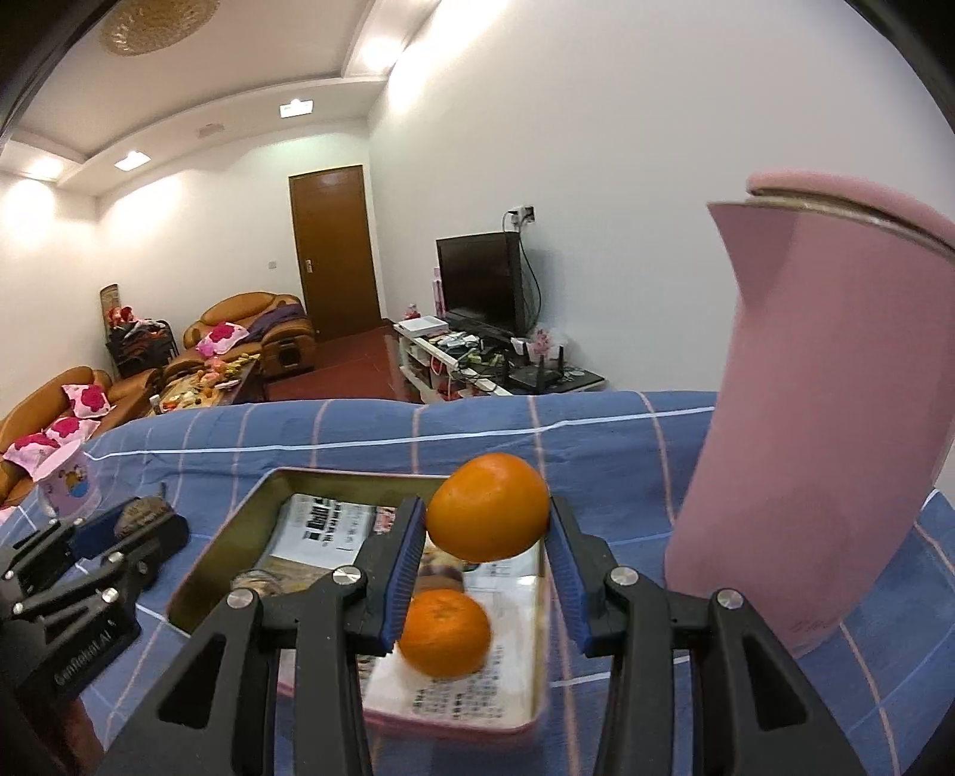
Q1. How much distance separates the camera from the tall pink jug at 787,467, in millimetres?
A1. 98 millimetres.

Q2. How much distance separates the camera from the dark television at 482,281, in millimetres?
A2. 1649 millimetres.

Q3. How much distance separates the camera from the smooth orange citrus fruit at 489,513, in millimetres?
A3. 104 millimetres.

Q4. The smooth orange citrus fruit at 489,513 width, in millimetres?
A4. 38 millimetres.

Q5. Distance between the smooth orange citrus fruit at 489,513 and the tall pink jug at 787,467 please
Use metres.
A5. 0.110 metres.

